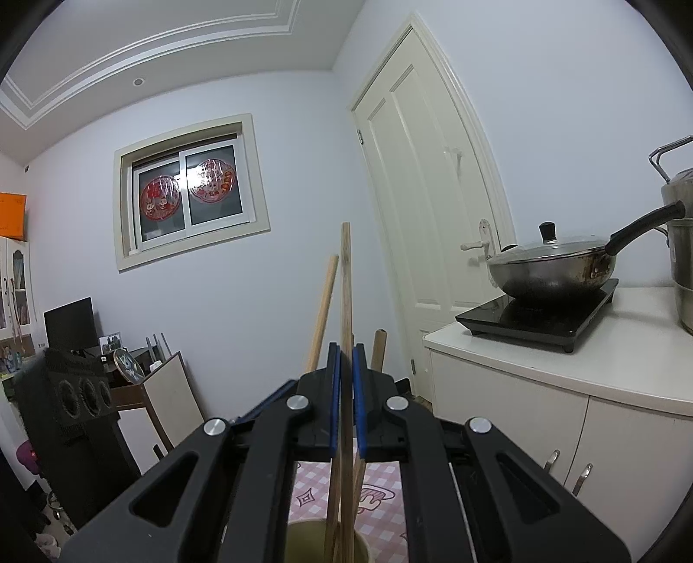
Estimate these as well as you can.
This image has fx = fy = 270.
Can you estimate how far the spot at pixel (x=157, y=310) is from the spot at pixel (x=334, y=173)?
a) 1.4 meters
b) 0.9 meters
a
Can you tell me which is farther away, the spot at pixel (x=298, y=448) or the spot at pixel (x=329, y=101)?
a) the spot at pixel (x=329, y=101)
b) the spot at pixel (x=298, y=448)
a
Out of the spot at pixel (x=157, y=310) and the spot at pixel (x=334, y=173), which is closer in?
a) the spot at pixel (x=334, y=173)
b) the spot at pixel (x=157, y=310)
b
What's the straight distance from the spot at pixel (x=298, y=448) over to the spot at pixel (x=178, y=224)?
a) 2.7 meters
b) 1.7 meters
b
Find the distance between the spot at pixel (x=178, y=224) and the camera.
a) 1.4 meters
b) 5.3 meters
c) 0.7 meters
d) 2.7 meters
a
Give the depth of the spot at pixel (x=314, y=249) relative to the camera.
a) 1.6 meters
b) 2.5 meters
a
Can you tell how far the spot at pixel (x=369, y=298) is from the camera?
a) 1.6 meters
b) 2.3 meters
a
